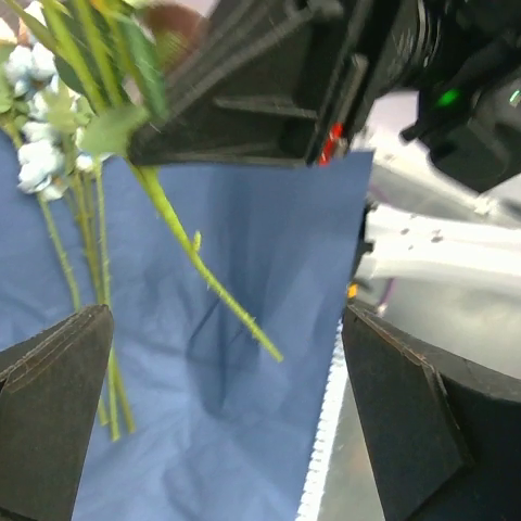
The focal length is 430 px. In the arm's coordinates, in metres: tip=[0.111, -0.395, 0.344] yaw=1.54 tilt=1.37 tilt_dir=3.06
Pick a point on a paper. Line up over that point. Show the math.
Paper: pixel (218, 450)
Going straight down, the gripper lands at: (149, 427)
Error right in the picture ≈ 0.069 m
Error up in the picture ≈ -0.022 m
Picture right, in the arm's axes = (cos(yaw), sin(yaw)) = (cos(1.54), sin(1.54)) = (0.031, 1.000)
Picture up, in the arm's axes = (-sin(yaw), cos(yaw)) = (-1.000, 0.031)
Move = error right × picture right + error up × picture up = 0.069 × (0.031, 1.000) + (-0.022) × (-1.000, 0.031) = (0.024, 0.068) m
Target = tip + move = (0.111, -0.395) + (0.024, 0.068) = (0.135, -0.327) m
Length of the move = √(0.024² + 0.068²) = 0.072 m
Already lined up (within 0.02 m)? 0.072 ≥ 0.02, so no
